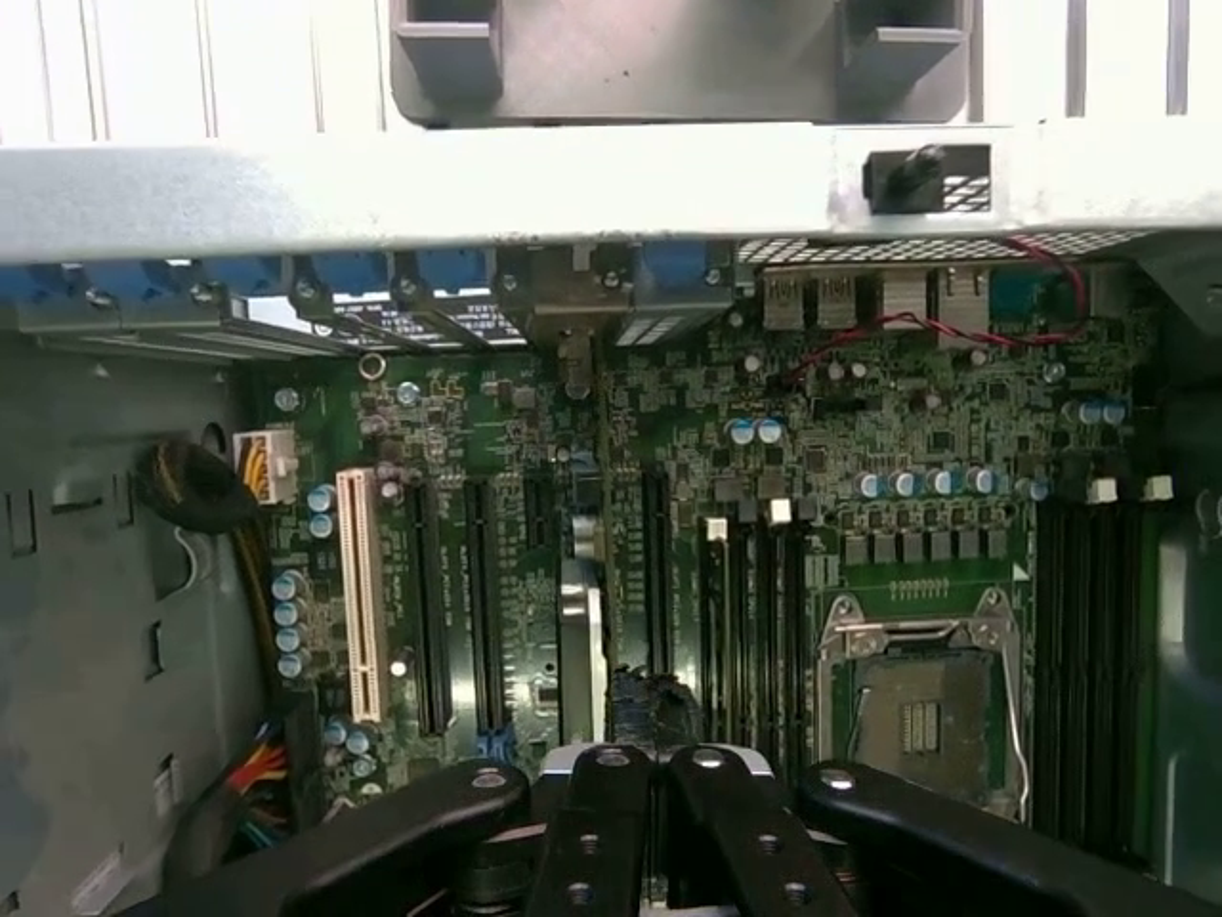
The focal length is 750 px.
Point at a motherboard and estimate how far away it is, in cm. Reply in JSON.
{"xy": [745, 543], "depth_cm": 26.3}
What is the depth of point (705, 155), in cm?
11.0
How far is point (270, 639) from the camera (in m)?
0.26
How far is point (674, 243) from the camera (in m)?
0.14
